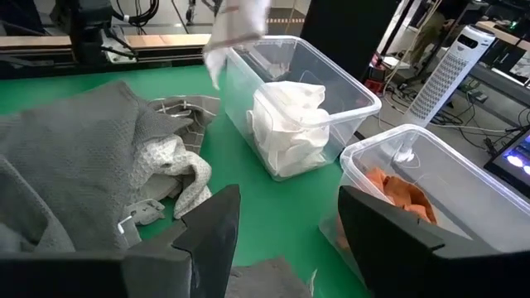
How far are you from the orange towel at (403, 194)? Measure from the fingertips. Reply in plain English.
Straight-line range from the fingertips to the orange towel at (403, 194): 14 inches.

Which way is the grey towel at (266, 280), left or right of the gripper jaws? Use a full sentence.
With the gripper as reference, the grey towel at (266, 280) sits to the left.

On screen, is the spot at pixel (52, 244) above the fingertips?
No.

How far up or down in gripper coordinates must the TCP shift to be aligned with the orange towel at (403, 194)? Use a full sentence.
For the arm to point straight at the orange towel at (403, 194), its up/down shift in the end effector's frame is 6 inches down.

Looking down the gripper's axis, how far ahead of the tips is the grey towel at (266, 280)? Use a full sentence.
The approach depth from the fingertips to the grey towel at (266, 280) is about 6 inches.

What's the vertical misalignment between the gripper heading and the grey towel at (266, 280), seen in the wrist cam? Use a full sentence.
The TCP, moving up or down in the tool frame to center on the grey towel at (266, 280), needs to go 8 inches down.

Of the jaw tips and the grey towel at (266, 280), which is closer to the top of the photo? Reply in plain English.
The jaw tips are closer to the top edge than the grey towel at (266, 280).

